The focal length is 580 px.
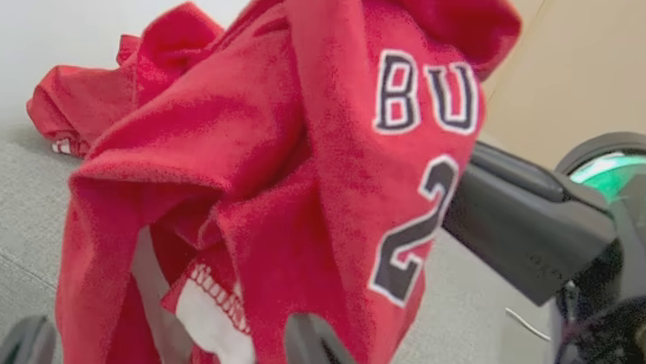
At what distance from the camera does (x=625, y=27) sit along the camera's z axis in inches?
63.65

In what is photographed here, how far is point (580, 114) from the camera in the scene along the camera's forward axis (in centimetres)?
157.1

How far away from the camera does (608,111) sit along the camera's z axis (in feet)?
5.156

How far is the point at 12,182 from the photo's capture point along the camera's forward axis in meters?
0.428

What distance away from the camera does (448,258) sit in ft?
1.968
